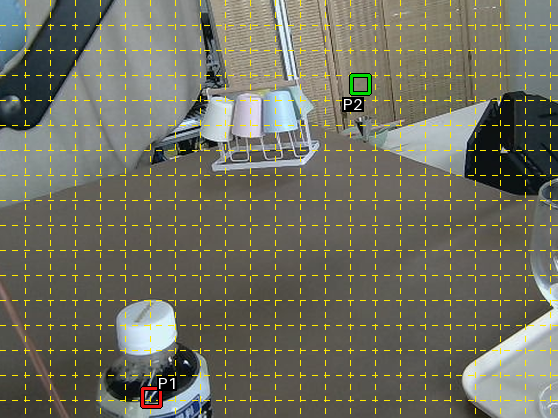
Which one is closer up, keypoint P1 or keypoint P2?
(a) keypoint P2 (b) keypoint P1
(b)
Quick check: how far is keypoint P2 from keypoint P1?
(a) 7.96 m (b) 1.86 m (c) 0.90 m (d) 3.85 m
(b)
